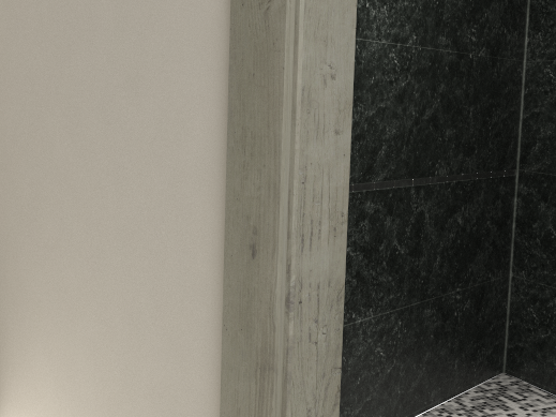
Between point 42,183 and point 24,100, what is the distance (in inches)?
8.1

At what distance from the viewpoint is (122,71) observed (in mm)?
1919

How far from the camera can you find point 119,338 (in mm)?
1986

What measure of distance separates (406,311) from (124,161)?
7.52ft

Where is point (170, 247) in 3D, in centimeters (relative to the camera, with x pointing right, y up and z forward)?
(-20, -7, 183)

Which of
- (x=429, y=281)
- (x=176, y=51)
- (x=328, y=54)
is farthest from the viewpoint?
(x=429, y=281)

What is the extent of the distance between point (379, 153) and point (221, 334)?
6.84 feet

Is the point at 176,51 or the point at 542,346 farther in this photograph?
the point at 542,346

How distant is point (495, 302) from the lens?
4.68 meters

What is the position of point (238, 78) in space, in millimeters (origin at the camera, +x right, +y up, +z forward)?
(-66, 222, 1621)

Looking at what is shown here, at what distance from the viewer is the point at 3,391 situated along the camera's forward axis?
7.93ft

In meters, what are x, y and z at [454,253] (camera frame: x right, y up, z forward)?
(0.82, -0.21, 4.28)

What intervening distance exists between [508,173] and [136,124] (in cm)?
310

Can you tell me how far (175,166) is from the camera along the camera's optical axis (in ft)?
5.91

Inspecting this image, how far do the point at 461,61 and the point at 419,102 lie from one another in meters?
0.39

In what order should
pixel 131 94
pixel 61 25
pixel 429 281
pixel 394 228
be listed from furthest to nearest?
1. pixel 429 281
2. pixel 394 228
3. pixel 61 25
4. pixel 131 94

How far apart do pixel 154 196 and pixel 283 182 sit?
39 centimetres

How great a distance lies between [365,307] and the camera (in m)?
3.73

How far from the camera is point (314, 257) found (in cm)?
158

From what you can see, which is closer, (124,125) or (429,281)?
(124,125)

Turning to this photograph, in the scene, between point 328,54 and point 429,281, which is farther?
point 429,281

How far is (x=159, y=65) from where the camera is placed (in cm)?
182

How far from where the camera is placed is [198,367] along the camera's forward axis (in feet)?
5.84
